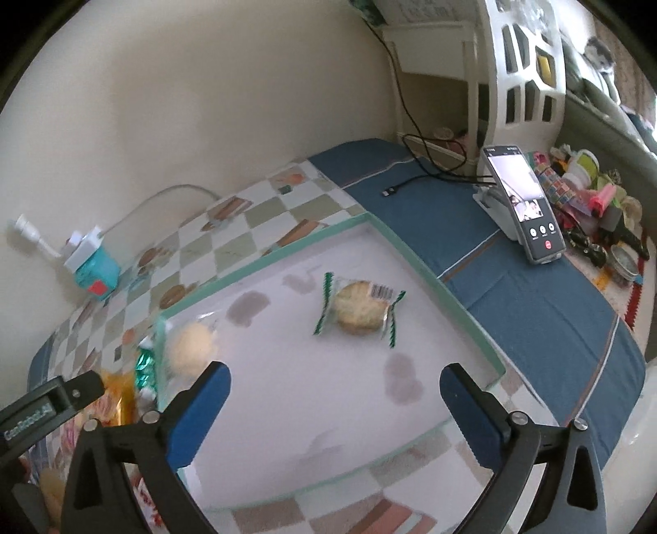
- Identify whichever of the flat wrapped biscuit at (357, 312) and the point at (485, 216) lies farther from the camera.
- My answer is the point at (485, 216).
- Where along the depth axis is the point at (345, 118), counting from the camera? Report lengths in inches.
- 18.2 inches.
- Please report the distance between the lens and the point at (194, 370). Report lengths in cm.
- It's roughly 20.3 centimeters from the lens.
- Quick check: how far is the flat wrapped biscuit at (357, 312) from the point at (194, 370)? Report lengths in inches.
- roughly 6.4 inches
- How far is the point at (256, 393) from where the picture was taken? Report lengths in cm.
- 21.4 centimeters, roughly.
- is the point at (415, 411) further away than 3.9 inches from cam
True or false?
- True.
